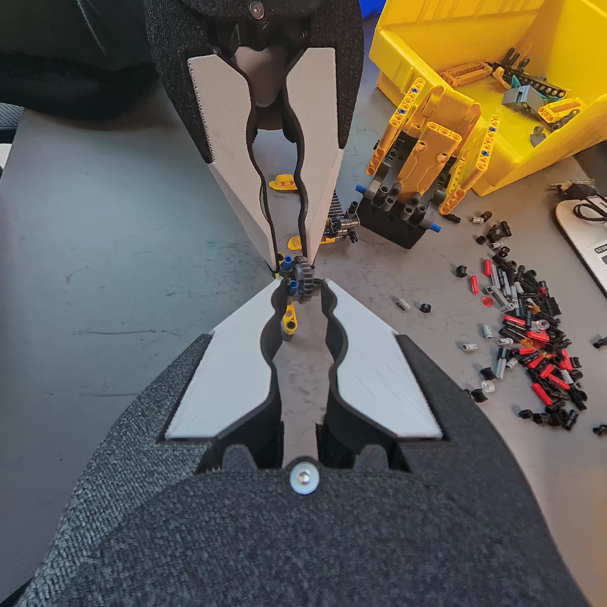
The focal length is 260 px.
Tell me how far into the scene the yellow bin @ (435, 37) sits, measured from the camera. Use meters. Answer: 0.306 m.
Tell me how far into the scene the gear @ (305, 280) sits, measured from the camera. Use meters. Answer: 0.146 m.
Tell me how far into the scene the spot at (415, 233) sits, measured from the camera. Use meters. Answer: 0.211 m.
Tell me how far into the scene the spot at (371, 271) sits, measured from the camera. Use meters. Answer: 0.214 m.
Tell me how far into the scene the spot at (440, 258) sits, measured from the camera. Use meters. Answer: 0.230 m.
Tell me how far into the scene the spot at (262, 232) sits, measured from the camera. Use meters. Answer: 0.144 m.
Camera distance of the spot at (31, 354), in meters? Answer: 0.154 m.
Where along the depth axis is the spot at (474, 266), counting from the camera, in meters? Answer: 0.233 m.
